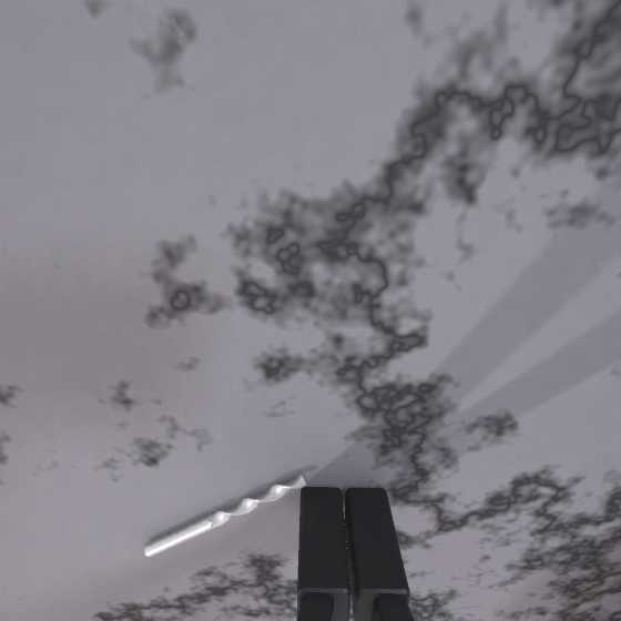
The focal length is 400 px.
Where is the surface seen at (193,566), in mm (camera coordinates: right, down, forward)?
(-35, 78, 123)

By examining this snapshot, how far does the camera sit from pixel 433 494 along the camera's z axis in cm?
10.7

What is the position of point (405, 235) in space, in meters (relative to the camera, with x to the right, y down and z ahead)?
(0.017, -0.013, 0.072)

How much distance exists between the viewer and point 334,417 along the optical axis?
9.4 centimetres

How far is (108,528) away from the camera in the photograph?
0.11 metres

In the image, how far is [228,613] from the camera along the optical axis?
0.14 meters

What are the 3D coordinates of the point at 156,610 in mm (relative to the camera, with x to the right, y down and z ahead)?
(-51, 100, 135)

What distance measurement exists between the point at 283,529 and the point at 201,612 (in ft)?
0.18

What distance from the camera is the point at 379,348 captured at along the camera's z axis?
8.4 centimetres

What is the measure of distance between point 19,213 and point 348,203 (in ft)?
0.19

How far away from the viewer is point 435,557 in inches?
4.78

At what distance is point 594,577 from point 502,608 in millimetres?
31

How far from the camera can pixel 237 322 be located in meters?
0.08

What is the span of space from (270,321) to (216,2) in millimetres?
51

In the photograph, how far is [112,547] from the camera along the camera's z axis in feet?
0.39

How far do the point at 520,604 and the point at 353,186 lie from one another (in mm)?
151

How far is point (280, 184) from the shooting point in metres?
0.07
